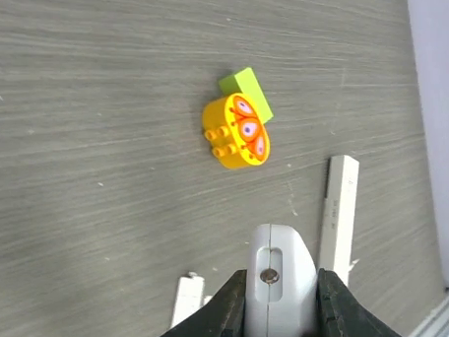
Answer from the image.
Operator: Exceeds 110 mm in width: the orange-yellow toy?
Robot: no
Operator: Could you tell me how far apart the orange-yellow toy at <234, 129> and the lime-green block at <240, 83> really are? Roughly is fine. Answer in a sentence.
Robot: Measured point to point, the orange-yellow toy at <234, 129> and the lime-green block at <240, 83> are 48 mm apart.
